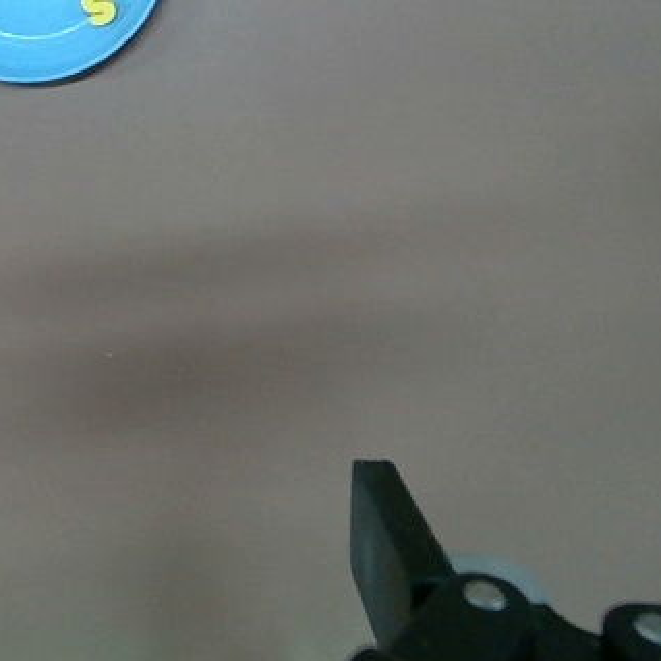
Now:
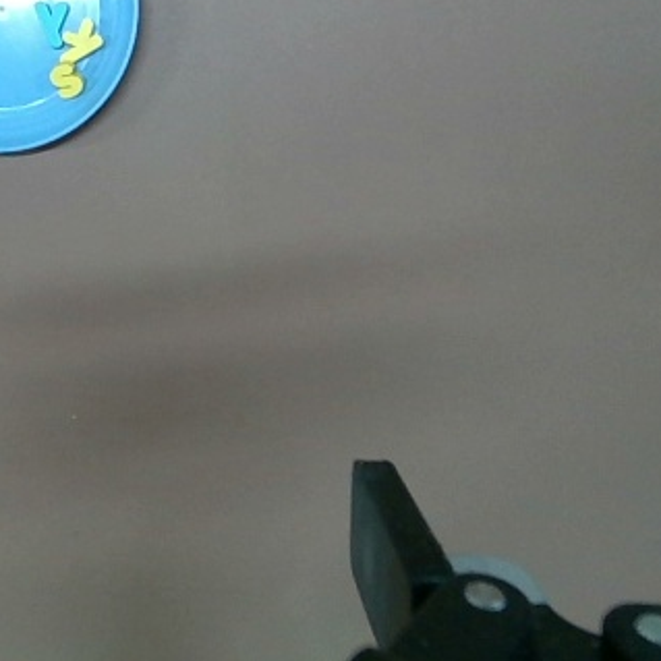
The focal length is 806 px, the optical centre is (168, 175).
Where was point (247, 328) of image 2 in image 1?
[286, 262]
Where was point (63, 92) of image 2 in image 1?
[94, 18]
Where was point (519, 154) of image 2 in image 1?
[567, 78]
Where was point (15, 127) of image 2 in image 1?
[45, 55]
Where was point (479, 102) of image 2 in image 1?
[527, 24]
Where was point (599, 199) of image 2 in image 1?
[650, 124]
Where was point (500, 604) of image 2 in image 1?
on the gripper
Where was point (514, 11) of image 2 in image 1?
out of view
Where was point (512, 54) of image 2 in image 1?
out of view
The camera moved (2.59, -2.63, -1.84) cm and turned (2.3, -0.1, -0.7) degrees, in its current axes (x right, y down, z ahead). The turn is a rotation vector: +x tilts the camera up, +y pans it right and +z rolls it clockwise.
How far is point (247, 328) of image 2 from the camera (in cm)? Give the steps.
Same point in image 1: (286, 262)
Lens distortion: small
Without the rotation = (286, 262) rotated by (-2.3, 0.1, 0.7) degrees = (287, 296)
Shift in x = 287 - 247 = 40 px
Pixels from centre = 287 - 168 = 119 px
Depth = (focal length * move right - pixels from centre * move ahead) / shift = (806 * 2.59 - 119 * (-1.84)) / 40 = (2087.54 - (-218.96)) / 40 = 2306.5 / 40 = 57.7 cm
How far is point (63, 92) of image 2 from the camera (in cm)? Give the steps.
Same point in image 1: (94, 18)
Lens distortion: small
Without the rotation = (94, 18) rotated by (-2.3, 0.1, 0.7) degrees = (98, 50)
Shift in y = 50 - 92 = -42 px
Pixels from centre = 50 - 175 = -125 px
Depth = (focal length * move down - pixels from centre * move ahead) / shift = (806 * (-2.63) - (-125) * (-1.84)) / (-42) = (-2119.78 - 230) / (-42) = -2349.78 / (-42) = 55.9 cm
